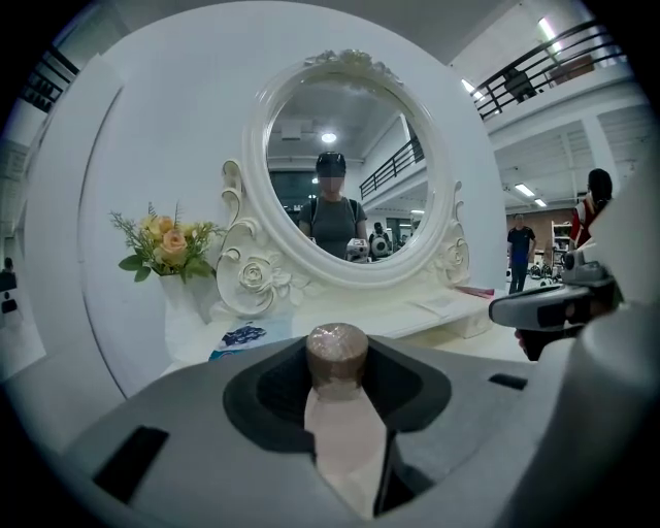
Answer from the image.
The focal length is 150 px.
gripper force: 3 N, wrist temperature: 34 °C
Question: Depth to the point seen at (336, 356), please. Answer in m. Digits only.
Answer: 0.071

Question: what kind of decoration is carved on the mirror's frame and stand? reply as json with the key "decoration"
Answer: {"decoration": "roses and curly scrolls"}

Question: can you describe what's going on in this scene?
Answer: a robot or hand-held gripper is in front of a white vanity with an ornate oval mirror, and a person in a dark t-shirt shows up in the reflection. there's a white vase of flowers on the left. behind it all is a big indoor space with an upper level, railings and a few other people or figures.

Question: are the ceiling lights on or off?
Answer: the ceiling lights are on.

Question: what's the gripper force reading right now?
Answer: 3 N

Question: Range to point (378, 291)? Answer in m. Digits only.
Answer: 0.335

